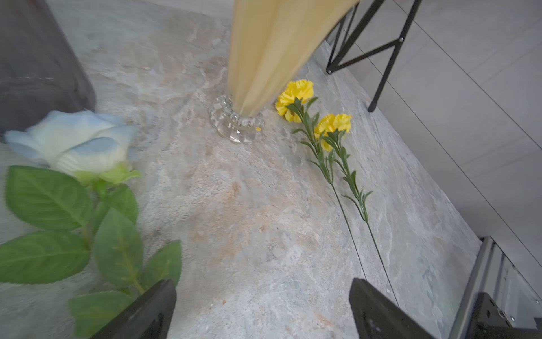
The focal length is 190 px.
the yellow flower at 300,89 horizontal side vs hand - Right.
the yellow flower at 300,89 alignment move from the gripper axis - 2.4 inches right, 2.5 inches up.
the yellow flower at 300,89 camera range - 12.9 inches.
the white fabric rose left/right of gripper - Left.
